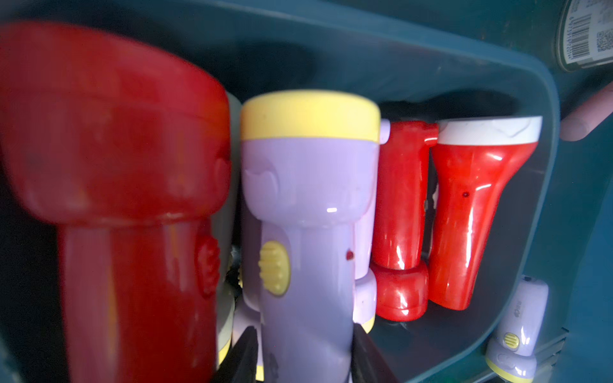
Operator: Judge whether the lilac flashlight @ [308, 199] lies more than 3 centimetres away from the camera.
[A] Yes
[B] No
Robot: A
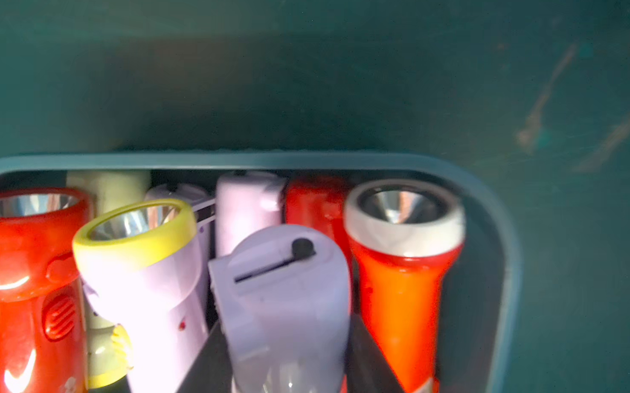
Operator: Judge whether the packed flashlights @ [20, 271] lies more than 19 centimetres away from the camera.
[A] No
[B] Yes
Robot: A
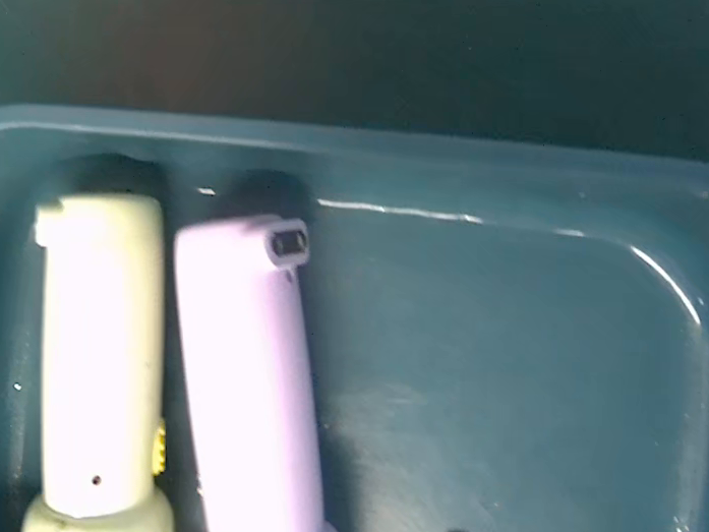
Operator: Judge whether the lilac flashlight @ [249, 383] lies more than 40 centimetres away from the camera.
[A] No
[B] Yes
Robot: A
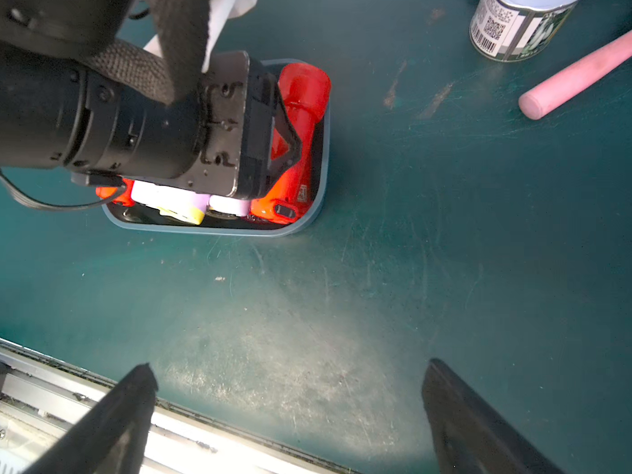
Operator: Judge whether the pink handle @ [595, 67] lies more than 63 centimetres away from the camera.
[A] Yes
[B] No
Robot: B
